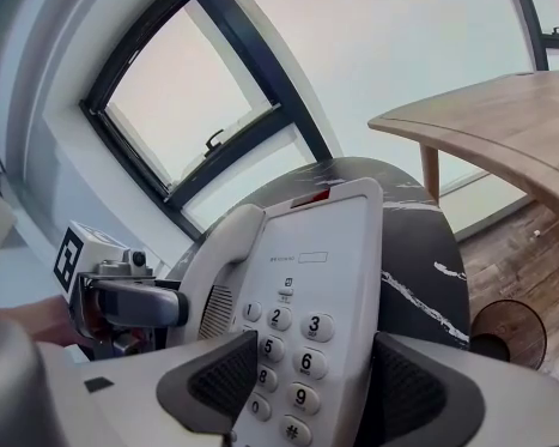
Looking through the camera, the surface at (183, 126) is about 89.5 cm away.
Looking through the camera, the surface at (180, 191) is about 102.1 cm away.
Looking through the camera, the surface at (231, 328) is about 13.4 cm away.
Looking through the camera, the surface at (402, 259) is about 12.4 cm away.
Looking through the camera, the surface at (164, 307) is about 11.5 cm away.
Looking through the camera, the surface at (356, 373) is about 6.3 cm away.
